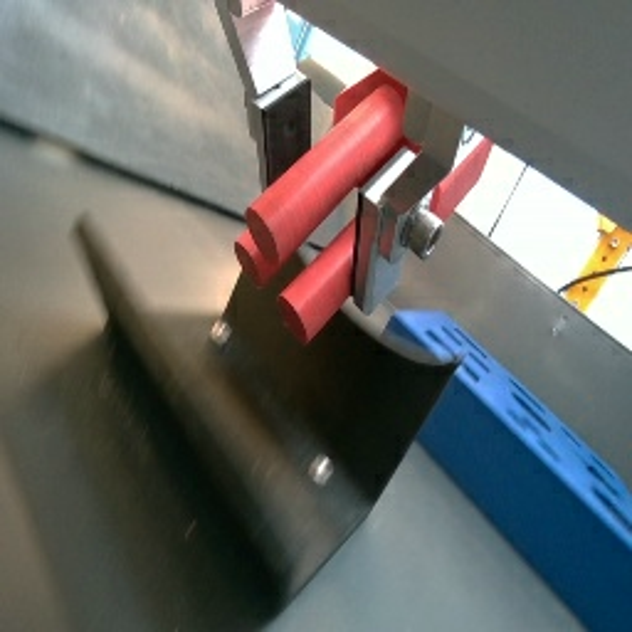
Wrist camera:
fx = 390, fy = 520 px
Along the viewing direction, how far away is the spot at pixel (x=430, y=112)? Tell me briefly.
The depth of the spot at pixel (x=430, y=112) is 103mm.
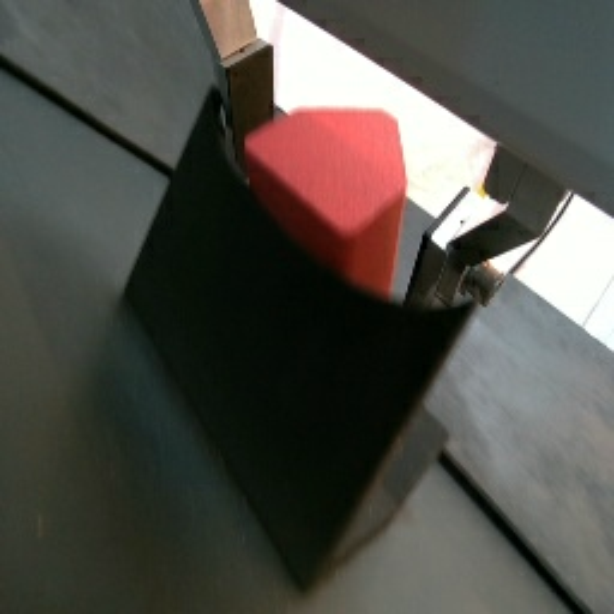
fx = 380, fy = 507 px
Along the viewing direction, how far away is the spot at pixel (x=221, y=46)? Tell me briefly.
The depth of the spot at pixel (x=221, y=46) is 134mm.
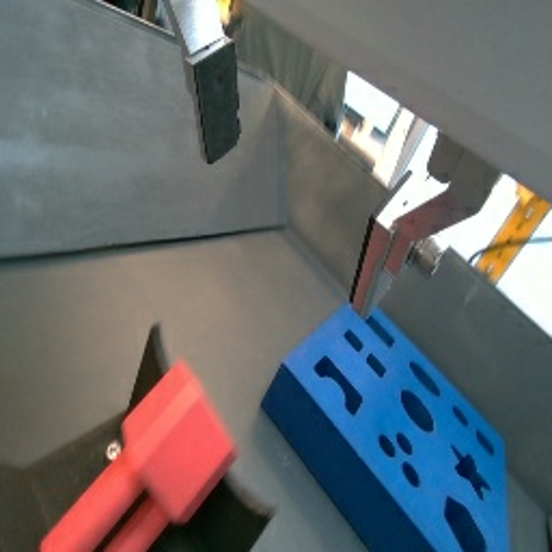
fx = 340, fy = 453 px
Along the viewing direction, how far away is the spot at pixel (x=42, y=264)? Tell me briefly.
The depth of the spot at pixel (x=42, y=264) is 314mm.
